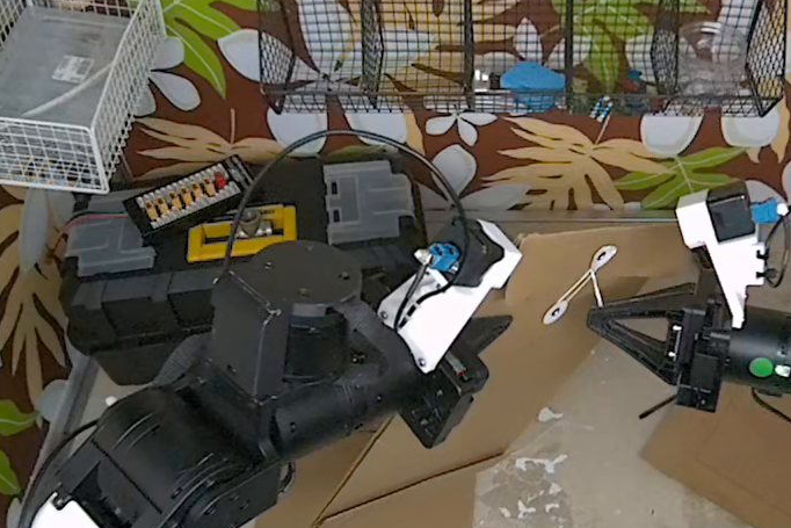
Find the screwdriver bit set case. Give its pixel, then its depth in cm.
(159, 204), 96.0 cm
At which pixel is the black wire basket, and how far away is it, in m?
(510, 17), 0.983 m
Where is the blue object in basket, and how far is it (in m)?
(537, 87), 0.956 m
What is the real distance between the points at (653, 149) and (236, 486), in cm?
90.0
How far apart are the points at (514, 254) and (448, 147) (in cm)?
71.2
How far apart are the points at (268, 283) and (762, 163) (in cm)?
93.5
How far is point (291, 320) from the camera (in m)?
0.413
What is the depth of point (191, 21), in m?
1.020
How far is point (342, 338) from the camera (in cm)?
43.6
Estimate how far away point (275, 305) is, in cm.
40.3
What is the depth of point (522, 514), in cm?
94.6
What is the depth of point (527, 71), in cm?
97.9
